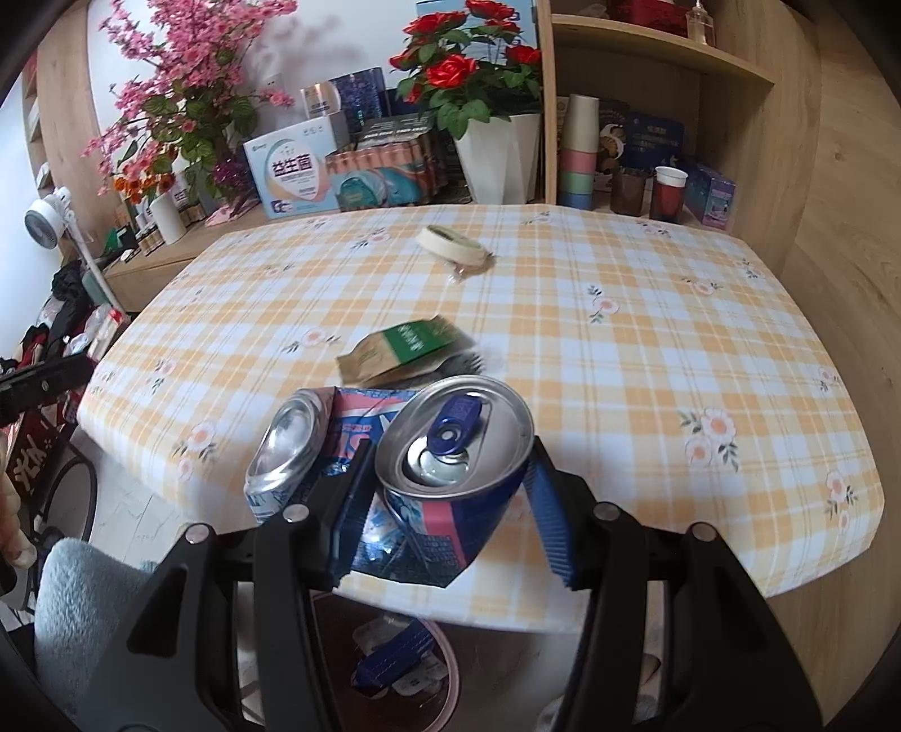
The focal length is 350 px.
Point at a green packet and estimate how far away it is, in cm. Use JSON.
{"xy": [408, 349], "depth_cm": 30.3}
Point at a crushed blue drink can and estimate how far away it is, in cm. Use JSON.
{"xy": [451, 458], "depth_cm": 10.4}
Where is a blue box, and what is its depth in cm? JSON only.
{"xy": [708, 191], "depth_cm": 50.2}
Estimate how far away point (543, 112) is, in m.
0.481
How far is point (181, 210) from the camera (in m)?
0.980
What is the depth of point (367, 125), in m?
0.669
